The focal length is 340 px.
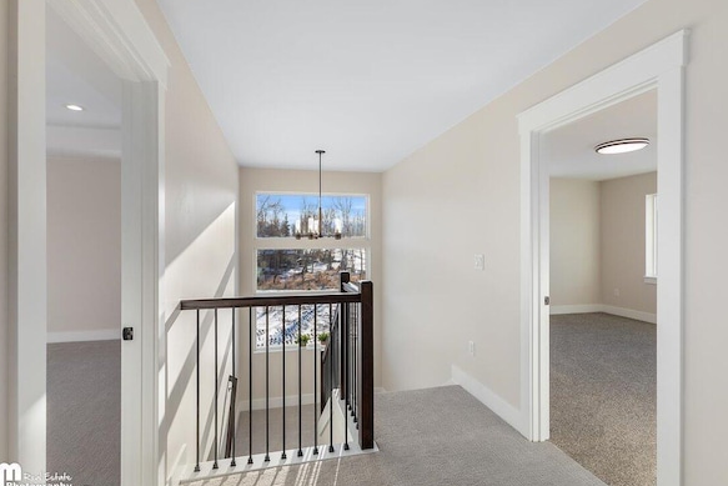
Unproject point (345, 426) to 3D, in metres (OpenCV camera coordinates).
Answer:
(-0.13, 1.25, 2.32)

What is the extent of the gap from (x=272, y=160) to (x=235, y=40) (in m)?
2.77

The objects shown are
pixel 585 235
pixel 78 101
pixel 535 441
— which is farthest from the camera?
pixel 585 235

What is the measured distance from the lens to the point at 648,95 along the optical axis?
9.06 ft

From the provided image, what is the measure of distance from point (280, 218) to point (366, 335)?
11.8 feet

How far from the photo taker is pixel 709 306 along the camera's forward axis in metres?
1.39

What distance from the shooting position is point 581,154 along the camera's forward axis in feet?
15.6

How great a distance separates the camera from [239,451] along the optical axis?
435cm

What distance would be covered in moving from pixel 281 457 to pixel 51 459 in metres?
1.41

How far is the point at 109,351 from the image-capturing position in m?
3.89

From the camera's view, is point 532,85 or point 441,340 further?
point 441,340

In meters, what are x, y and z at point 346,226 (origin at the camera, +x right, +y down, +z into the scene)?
(-0.29, -0.26, 5.53)

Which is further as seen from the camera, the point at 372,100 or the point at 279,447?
the point at 279,447

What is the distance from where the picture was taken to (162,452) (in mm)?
1548

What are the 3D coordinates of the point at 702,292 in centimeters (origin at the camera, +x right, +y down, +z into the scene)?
(135, 20, 141)

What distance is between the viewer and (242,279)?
5068 mm

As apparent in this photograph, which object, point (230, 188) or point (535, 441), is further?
point (230, 188)

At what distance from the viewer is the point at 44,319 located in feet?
2.68

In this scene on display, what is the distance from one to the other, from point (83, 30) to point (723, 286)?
8.16ft

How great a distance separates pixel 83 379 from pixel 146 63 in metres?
3.16

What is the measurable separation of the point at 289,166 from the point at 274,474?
3.99 m

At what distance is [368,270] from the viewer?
5572 millimetres

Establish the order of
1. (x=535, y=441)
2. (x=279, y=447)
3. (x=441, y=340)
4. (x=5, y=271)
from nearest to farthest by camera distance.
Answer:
1. (x=5, y=271)
2. (x=535, y=441)
3. (x=441, y=340)
4. (x=279, y=447)
